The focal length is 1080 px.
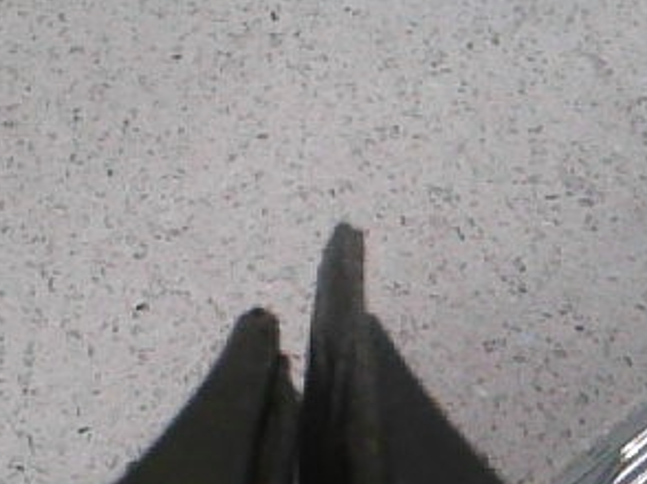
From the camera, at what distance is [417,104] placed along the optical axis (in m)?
0.317

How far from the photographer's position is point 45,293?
0.297m

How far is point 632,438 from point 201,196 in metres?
0.132

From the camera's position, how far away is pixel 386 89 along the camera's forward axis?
1.050 ft

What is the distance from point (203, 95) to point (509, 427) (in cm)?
13.1

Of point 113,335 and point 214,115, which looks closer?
point 113,335

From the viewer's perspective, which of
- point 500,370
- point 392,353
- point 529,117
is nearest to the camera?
point 392,353

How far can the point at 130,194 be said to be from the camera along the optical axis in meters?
0.309

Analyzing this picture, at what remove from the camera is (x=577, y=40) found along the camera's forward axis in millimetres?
324

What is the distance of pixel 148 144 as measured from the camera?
31.6 centimetres

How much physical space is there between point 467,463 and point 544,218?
218 millimetres

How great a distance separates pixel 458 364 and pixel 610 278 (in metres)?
0.048

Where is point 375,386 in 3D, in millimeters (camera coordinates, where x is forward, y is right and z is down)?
(100, 5, 13)

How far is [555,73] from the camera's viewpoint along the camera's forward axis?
12.59 inches

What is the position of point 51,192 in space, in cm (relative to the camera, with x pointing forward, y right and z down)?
(31.0, -7.8, -1.4)

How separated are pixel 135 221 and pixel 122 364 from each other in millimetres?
42

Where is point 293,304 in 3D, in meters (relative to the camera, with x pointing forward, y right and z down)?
(0.291, -0.008, 0.017)

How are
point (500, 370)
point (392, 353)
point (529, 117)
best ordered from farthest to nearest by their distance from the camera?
point (529, 117), point (500, 370), point (392, 353)

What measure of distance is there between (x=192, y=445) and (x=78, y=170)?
23.3cm

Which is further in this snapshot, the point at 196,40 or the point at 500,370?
the point at 196,40

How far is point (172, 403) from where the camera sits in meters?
0.282

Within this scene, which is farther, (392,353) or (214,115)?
(214,115)

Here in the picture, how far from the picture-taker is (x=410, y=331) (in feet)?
0.941
